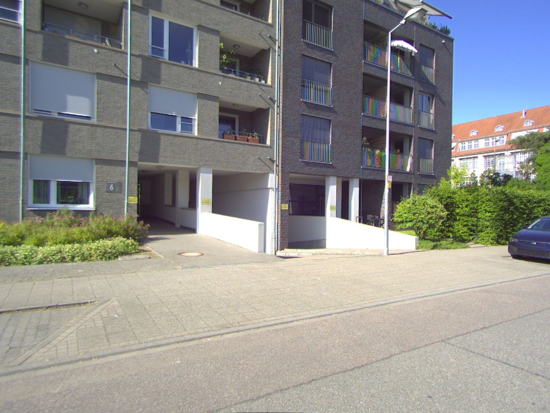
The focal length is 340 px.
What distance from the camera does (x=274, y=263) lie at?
8684 millimetres

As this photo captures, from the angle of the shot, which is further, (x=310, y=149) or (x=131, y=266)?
(x=310, y=149)

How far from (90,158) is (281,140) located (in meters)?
8.35

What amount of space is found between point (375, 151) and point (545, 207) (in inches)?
362

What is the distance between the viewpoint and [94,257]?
28.5 ft

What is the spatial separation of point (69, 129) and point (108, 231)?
414 cm

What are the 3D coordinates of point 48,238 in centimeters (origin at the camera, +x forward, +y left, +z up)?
(912, 619, -84)

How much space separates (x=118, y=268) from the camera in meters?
7.29

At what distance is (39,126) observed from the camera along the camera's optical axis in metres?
11.6

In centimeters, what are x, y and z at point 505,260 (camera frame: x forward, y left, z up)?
(1058, -712, -160)

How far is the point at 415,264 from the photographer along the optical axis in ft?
30.5

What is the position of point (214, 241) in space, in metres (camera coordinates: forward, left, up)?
(12.26, 2.21, -1.21)

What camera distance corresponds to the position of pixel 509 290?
6769 mm

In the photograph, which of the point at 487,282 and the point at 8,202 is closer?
the point at 487,282

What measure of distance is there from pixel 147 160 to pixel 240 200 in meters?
6.70

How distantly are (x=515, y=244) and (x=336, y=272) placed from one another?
7284 mm

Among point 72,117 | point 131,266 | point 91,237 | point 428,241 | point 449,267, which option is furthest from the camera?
point 428,241

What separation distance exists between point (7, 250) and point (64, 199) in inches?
186

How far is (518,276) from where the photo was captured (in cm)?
849

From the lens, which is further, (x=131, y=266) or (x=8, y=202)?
(x=8, y=202)

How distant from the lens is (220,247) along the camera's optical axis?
10.9 m

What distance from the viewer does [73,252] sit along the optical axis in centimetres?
850

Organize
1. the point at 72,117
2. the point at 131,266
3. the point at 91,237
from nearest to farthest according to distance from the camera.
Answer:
the point at 131,266 → the point at 91,237 → the point at 72,117
